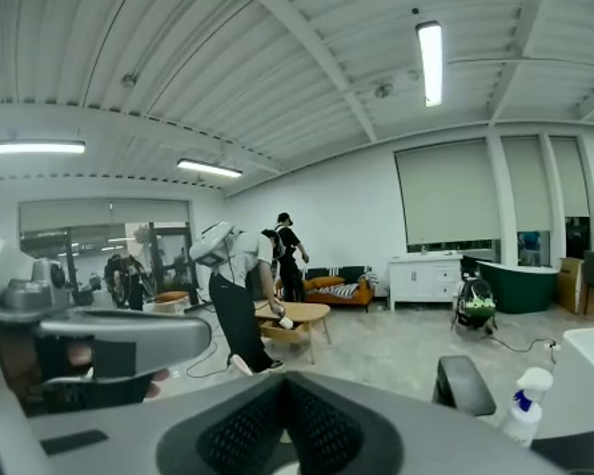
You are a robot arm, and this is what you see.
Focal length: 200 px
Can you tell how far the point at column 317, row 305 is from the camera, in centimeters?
~202.4 cm
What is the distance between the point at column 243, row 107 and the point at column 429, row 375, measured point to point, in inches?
~129.4 in
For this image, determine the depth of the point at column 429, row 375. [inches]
~46.0 in
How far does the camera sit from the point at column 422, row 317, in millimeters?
~2271 mm
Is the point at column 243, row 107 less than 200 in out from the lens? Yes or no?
yes
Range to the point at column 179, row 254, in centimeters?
~408.3 cm
